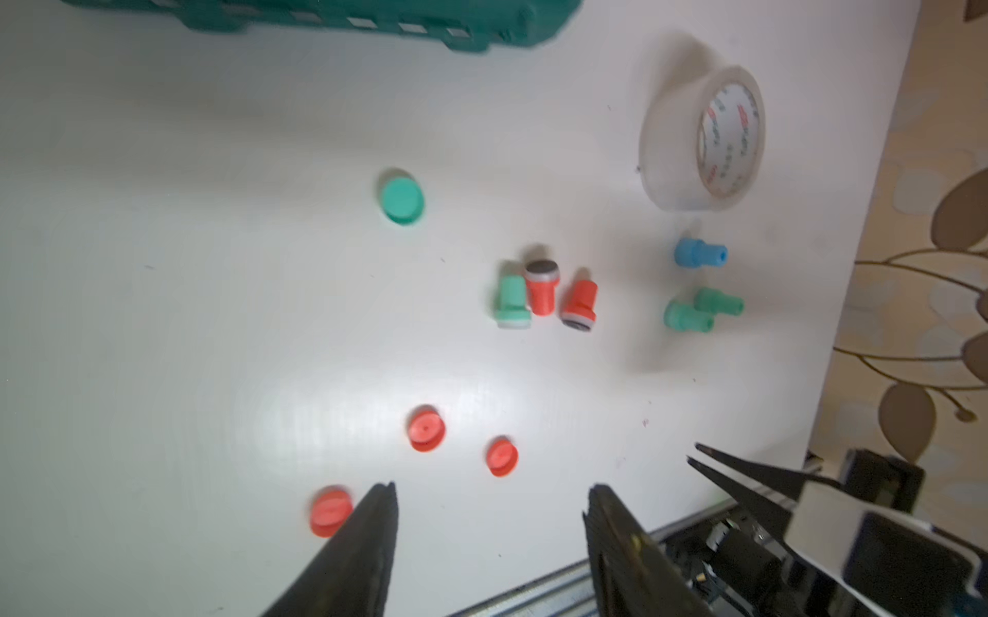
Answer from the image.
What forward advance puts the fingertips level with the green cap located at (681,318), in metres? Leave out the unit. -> 0.228
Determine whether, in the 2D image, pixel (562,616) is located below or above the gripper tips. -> Below.
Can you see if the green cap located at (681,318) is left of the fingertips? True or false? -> False.
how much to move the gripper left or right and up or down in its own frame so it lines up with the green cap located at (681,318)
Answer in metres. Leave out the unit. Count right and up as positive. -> (0.181, -0.069)
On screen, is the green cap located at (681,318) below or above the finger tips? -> Above.
